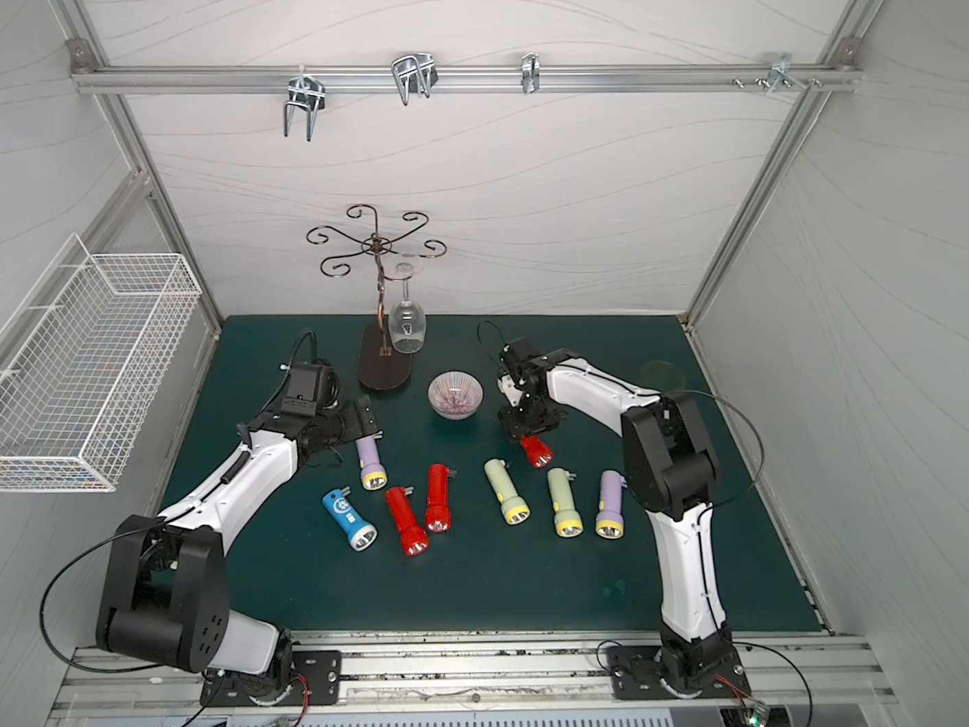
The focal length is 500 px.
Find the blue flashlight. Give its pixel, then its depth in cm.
(361, 536), 86.0 cm
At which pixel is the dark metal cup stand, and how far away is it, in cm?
(380, 367), 113.7 cm
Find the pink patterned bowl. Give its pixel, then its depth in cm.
(453, 395), 107.5 cm
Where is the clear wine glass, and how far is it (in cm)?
(405, 316), 91.0 cm
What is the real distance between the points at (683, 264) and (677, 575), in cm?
78.0
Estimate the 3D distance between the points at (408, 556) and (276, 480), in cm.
36.3
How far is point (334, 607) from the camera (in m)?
0.818
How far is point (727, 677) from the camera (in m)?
0.748
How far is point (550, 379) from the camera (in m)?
0.752
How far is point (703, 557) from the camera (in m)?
0.620
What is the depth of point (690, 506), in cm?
60.6
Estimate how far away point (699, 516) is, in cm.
60.5
